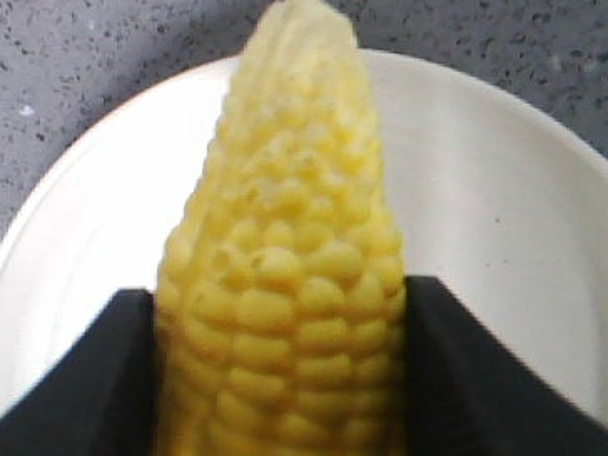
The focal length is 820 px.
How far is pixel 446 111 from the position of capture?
0.181 m

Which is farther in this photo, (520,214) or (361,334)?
(520,214)

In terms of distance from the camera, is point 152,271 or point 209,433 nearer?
point 209,433

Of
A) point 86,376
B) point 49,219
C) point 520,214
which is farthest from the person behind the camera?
point 49,219

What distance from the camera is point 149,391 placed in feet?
0.348

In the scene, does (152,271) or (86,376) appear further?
(152,271)

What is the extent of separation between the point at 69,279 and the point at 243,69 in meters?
0.127

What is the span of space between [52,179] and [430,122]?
97 millimetres

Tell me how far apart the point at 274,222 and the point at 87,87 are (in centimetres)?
14.8

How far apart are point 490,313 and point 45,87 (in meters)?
0.137

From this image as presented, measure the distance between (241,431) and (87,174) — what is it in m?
0.123

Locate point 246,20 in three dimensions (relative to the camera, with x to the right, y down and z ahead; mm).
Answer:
(-15, -56, 216)

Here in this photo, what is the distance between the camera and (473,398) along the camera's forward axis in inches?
3.43

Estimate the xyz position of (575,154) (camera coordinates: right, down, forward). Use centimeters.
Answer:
(5.7, -1.6, 17.4)

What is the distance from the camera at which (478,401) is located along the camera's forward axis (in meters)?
0.087

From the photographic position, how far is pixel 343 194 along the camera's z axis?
10.1cm

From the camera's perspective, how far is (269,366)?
0.100 m

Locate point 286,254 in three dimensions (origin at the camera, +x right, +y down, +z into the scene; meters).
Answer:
(-0.002, 0.003, 0.099)

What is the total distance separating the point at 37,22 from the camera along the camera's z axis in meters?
0.233

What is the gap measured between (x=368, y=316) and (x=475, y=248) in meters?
0.096

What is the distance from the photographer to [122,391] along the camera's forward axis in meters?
0.092

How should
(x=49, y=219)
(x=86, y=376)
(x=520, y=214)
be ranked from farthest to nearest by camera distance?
(x=49, y=219)
(x=520, y=214)
(x=86, y=376)

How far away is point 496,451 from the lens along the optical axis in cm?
7.8
